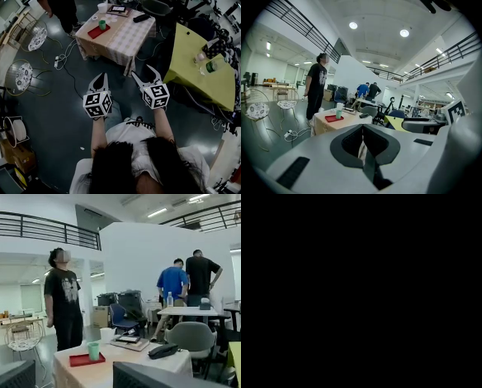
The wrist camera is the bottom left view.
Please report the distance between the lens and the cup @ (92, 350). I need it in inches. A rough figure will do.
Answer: Around 24in.
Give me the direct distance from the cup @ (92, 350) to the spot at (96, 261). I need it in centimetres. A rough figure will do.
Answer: Just about 417cm.
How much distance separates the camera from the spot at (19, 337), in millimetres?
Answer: I'd estimate 1899mm.
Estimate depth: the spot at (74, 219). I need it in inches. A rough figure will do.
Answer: Depth: 158in.
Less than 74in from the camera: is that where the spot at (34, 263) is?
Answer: No
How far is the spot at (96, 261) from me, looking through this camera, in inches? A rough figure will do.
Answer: Roughly 176in from the viewpoint.
